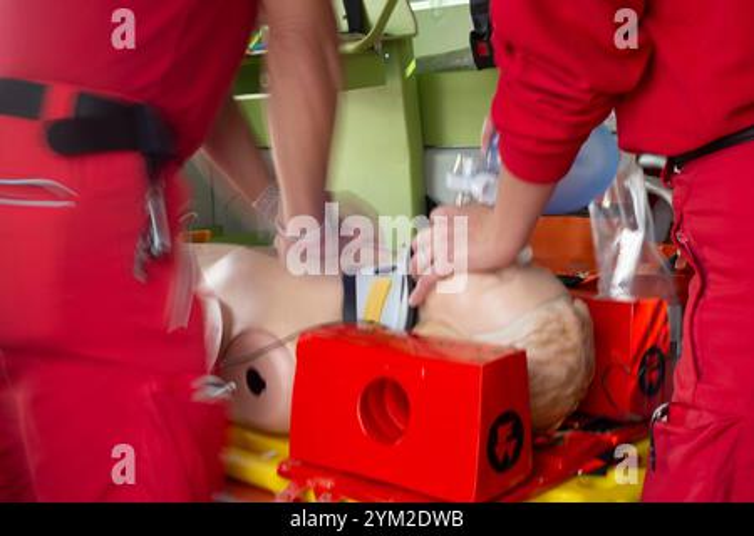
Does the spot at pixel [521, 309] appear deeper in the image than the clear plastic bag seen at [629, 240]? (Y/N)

N

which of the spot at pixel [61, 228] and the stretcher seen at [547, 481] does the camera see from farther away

the stretcher seen at [547, 481]

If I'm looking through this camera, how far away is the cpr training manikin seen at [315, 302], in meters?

roughly 1.522 meters

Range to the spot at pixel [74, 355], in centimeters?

roughly 118.0 centimeters

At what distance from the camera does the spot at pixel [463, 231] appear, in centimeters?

roughly 139.5 centimeters

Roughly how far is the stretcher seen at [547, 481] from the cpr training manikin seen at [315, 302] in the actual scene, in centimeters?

roughly 32.5 centimeters

